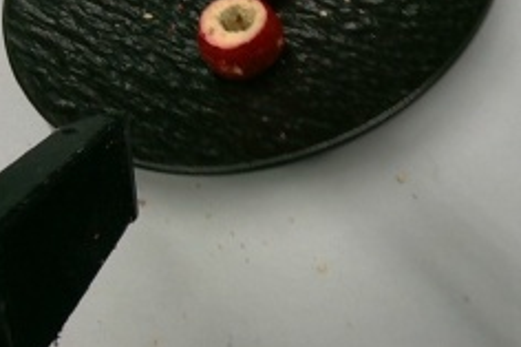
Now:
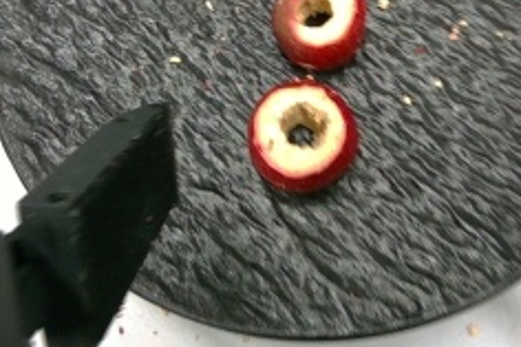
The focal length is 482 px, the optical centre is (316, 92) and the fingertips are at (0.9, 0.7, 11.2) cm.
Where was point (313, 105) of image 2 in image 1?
[243, 6]
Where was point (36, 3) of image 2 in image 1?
out of view
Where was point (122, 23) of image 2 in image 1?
out of view
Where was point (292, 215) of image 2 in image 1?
[234, 98]
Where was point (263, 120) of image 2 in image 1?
[206, 18]
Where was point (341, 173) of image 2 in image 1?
[273, 63]
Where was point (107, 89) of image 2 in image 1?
[95, 40]
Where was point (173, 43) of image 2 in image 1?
[147, 7]
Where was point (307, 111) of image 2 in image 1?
[239, 11]
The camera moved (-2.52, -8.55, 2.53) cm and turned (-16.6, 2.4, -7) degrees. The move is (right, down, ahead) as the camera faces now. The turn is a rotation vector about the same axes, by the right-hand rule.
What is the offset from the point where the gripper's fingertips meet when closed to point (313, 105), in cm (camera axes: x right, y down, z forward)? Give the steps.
Match in image 1: (243, 6)
Lens distortion: small
Without the rotation = (243, 6) rotated by (16.6, -2.4, 7) degrees = (235, -163)
Parallax in y = -163 - 105 = -268 px
Pixels from centre = -163 - 92 = -255 px
Depth = (focal length * move down - pixels from centre * move ahead) / parallax = (482 * (-8.55) - (-255) * 2.53) / (-268) = (-4121.1 - (-645.15)) / (-268) = -3475.95 / (-268) = 13.0 cm
Right of the camera = (x - centre x) * depth / focal length = (313 - 316) * 13.0 / 482 = -0.1 cm
Down from the camera = (y - centre y) * depth / focal length = (105 - 92) * 13.0 / 482 = 0.4 cm
Offset = (right, down, depth) - fingertips = (-0.1, 0.4, 13.0) - (0.9, 0.7, 11.2) = (-1.0, -0.3, 1.8) cm
Would closing now pinch that exact spot? no
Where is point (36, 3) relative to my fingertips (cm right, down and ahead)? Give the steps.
Match in image 1: out of view, so can't triangulate
Depth ≈ 15.3 cm
Right of the camera = (x - centre x) * depth / focal length = (36 - 316) * 15.3 / 482 = -8.9 cm
Down from the camera = (y - centre y) * depth / focal length = (3 - 92) * 15.3 / 482 = -2.8 cm
Offset = (right, down, depth) - fingertips = (-8.9, -2.8, 15.3) - (0.9, 0.7, 11.2) = (-9.8, -3.5, 4.1) cm
Would closing now pinch that exact spot? no
